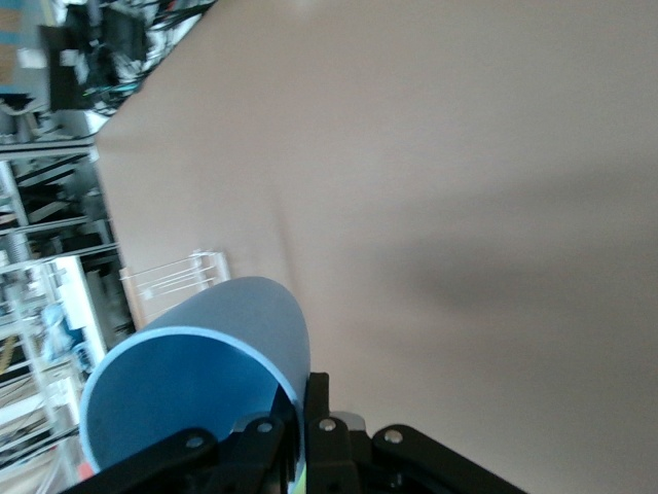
(1) is the surface at (384, 477) further away than 5 centimetres from cam
Reply YES or NO.
Solution: YES
(2) 30 centimetres — is the surface at (322, 34) closer than that to the camera? Reply YES or NO.
Solution: NO
(3) If I'm looking through this camera, how far away is the cup at (200, 375)? (in centimetres) Reply in plain English.
Solution: 20.7 centimetres from the camera.
(4) When you look at this picture and think about how far things are from the camera, which would you say is nearer, the surface at (121, 475) or the surface at (552, 306)? Reply in plain English.
Solution: The closer one is the surface at (121, 475).
(5) How far does the camera sit from the surface at (218, 427)? (in centimetres) Reply in plain English.
Solution: About 19.7 centimetres from the camera.
(6) Depth of the surface at (391, 76) from the viewer? (in centimetres) Reply in plain English.
Solution: Approximately 43.1 centimetres.
(7) The surface at (121, 475) from the surface at (384, 477), distance? (in centimetres) Reply in plain English.
Solution: Around 6.6 centimetres, point to point.
